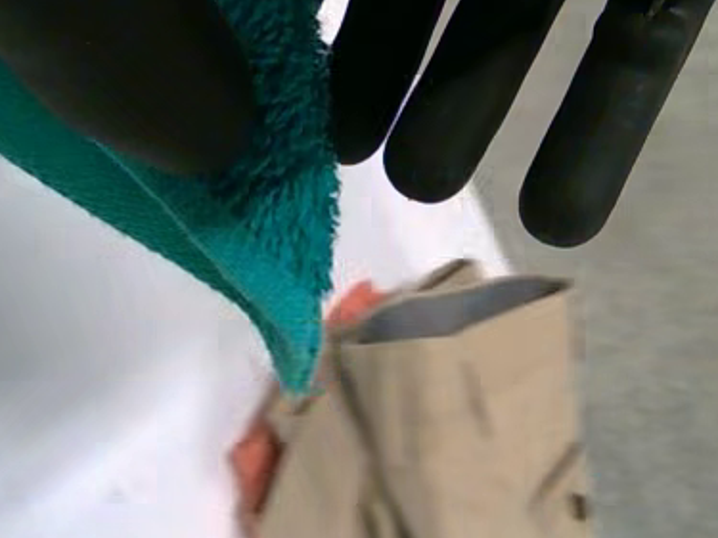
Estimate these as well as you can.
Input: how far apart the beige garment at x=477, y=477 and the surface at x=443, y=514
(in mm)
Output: 27 mm
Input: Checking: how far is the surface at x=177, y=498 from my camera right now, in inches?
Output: 14.5 in
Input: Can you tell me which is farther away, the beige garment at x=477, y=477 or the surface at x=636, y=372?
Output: the surface at x=636, y=372
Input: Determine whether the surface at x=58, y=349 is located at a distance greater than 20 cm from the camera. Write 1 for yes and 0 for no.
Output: 1
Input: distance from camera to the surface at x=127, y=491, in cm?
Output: 34.8 cm
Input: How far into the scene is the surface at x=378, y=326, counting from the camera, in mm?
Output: 392 mm
